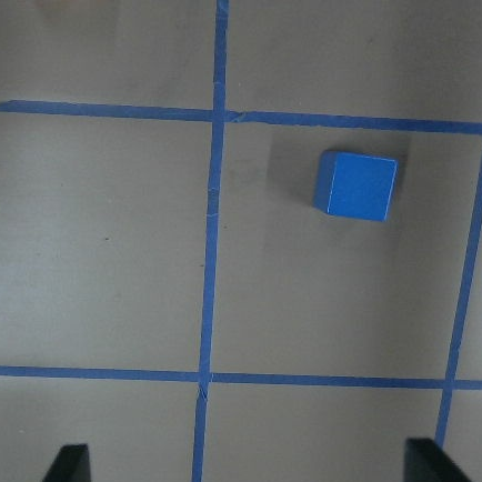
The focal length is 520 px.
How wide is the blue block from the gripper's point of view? Somewhere near 0.060 metres.
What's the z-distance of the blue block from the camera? 0.406 metres or so.
